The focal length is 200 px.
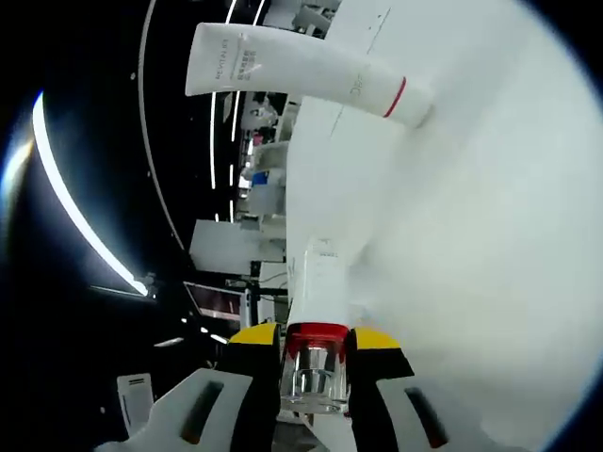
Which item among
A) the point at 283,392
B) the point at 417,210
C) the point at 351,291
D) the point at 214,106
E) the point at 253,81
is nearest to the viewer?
the point at 283,392

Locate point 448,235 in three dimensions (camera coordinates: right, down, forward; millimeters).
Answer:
(92, 0, 115)

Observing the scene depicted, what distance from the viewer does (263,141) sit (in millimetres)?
5039

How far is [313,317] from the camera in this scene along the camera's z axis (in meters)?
0.095

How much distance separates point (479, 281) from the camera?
0.283 feet

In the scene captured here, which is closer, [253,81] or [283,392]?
[283,392]

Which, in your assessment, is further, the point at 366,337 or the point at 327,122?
the point at 327,122

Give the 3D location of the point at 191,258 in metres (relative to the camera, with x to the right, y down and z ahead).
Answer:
(-2.855, 0.538, 4.033)

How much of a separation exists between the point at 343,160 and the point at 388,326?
249 millimetres

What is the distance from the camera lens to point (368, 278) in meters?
0.207

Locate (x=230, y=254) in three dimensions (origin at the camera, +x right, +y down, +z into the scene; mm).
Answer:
(-1903, 440, 4274)

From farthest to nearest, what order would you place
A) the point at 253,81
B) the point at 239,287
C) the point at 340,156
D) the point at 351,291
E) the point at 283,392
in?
the point at 239,287, the point at 340,156, the point at 351,291, the point at 253,81, the point at 283,392

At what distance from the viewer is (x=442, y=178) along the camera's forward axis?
121 mm

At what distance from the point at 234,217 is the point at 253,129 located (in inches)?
102.58

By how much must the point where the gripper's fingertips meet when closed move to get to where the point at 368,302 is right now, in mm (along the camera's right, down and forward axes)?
(48, 17, 72)

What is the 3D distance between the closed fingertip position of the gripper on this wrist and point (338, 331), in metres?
0.038

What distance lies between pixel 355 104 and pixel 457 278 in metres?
0.138

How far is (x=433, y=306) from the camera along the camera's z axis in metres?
0.119

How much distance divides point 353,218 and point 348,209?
0.96 inches

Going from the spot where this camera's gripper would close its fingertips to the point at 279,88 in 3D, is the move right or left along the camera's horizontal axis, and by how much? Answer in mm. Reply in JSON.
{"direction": "left", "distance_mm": 34}

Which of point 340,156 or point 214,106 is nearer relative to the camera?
point 340,156

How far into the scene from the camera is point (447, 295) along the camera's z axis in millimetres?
109

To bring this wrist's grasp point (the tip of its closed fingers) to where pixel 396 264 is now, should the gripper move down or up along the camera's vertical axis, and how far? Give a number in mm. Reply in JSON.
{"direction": "up", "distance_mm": 30}

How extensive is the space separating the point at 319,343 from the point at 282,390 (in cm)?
3.0

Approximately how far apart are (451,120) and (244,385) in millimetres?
196

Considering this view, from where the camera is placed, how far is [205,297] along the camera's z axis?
0.672 meters

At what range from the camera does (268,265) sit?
6.651 ft
